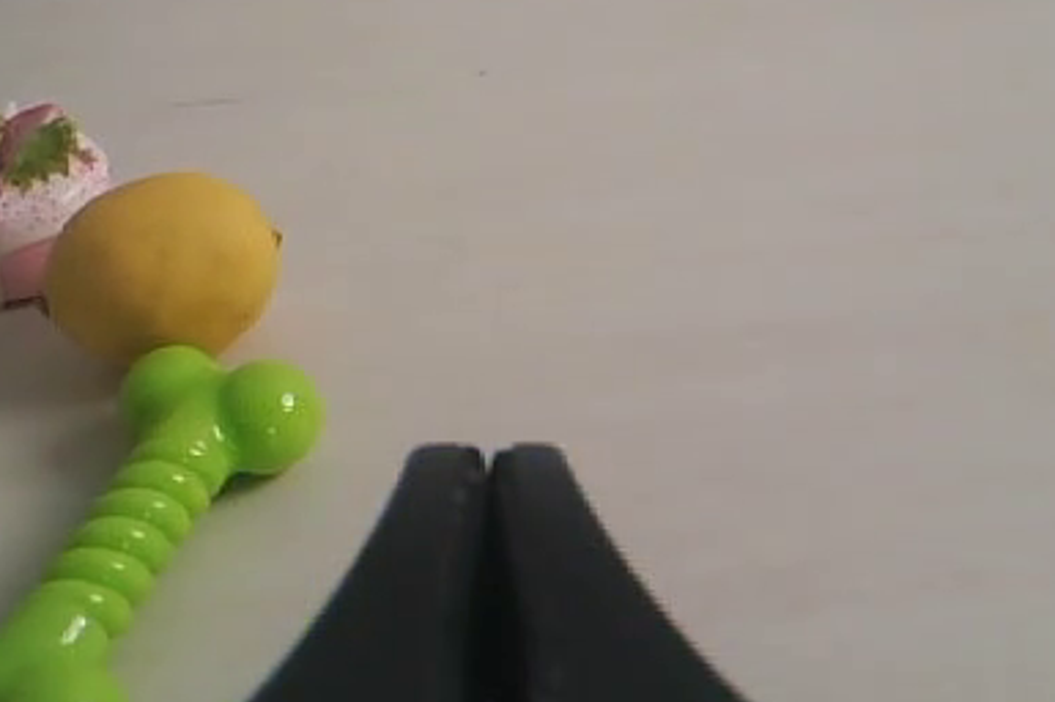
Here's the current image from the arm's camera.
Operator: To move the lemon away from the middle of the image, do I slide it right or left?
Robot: left
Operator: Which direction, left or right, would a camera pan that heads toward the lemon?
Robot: left
